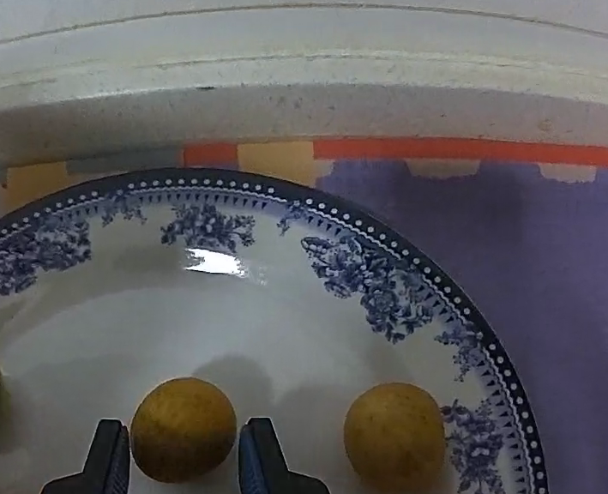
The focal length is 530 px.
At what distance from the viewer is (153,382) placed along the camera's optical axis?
0.477 ft

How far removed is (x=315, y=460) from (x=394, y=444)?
27mm

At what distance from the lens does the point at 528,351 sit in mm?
156

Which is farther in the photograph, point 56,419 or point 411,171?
point 411,171

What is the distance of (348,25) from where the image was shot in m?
0.162

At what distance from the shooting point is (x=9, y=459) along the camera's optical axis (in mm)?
128

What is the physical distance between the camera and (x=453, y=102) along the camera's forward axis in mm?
172

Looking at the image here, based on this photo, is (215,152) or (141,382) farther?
(215,152)

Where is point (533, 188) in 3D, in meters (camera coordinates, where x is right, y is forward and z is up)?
(0.085, 0.180, 0.022)

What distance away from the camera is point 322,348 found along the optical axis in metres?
0.152

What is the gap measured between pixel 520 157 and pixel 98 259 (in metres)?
0.154

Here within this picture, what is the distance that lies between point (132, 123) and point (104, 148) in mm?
16

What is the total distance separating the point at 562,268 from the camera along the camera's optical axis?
0.171 metres

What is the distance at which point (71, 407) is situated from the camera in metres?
0.139

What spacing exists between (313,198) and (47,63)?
0.335 feet

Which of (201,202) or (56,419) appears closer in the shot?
(56,419)

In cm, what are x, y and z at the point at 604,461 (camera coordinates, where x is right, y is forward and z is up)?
(10.0, 13.9, -6.3)

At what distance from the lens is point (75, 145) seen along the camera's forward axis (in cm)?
17.5

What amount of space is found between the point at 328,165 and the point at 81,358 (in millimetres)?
102

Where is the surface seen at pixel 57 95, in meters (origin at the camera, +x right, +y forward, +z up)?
(-0.081, 0.160, 0.053)

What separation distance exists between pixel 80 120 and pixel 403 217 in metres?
0.114
